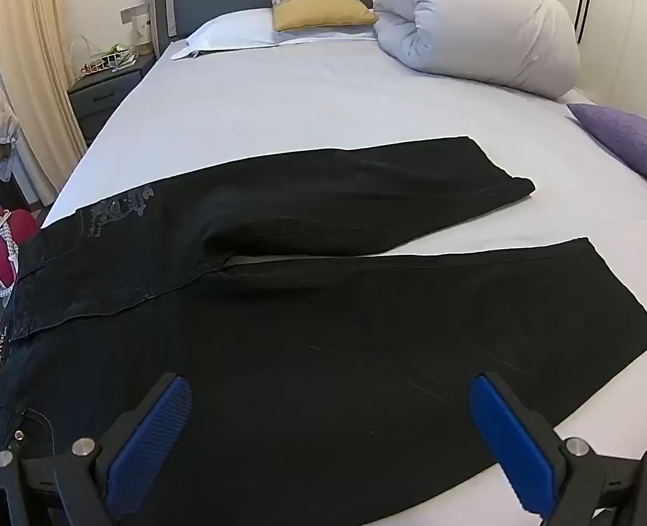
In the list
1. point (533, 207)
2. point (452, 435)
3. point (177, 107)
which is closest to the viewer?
point (452, 435)

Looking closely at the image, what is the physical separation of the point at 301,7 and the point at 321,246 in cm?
135.3

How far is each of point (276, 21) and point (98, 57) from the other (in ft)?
3.899

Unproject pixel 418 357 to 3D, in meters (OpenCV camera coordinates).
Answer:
(0.069, 0.068, 0.234)

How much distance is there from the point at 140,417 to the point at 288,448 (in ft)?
0.440

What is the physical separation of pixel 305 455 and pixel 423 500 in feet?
0.260

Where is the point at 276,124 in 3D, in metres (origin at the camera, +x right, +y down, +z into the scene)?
(-0.089, -0.261, 0.604)

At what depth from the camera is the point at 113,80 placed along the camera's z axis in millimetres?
1308

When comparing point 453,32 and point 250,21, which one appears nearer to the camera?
point 453,32

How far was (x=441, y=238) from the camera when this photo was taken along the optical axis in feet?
1.088

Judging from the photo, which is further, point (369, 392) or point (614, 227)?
point (614, 227)

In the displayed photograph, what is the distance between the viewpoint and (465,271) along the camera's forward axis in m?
0.293

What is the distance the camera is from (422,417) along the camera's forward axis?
0.202 metres

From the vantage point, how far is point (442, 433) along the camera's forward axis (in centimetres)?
19.3

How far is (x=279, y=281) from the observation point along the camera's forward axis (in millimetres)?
274

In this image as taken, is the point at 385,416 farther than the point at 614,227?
No

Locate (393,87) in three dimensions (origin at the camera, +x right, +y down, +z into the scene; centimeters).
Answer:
(17.4, -44.2, 76.3)

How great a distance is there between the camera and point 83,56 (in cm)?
138.3

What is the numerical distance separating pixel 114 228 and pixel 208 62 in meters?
0.946

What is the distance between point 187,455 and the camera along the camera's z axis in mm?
177

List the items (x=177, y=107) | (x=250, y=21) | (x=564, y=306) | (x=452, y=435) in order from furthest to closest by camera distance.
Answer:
(x=250, y=21), (x=177, y=107), (x=564, y=306), (x=452, y=435)

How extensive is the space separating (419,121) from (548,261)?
43.4cm

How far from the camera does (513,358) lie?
230 mm
